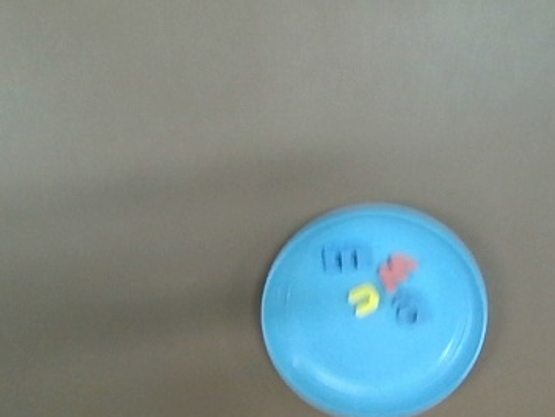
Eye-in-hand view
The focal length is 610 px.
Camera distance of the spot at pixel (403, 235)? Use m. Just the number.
0.516
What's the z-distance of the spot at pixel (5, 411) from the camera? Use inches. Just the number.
24.1
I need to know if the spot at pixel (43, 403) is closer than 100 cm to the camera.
Yes
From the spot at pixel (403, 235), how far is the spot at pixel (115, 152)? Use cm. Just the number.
25.9
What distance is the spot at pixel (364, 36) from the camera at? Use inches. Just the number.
19.8
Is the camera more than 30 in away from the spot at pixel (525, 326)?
No
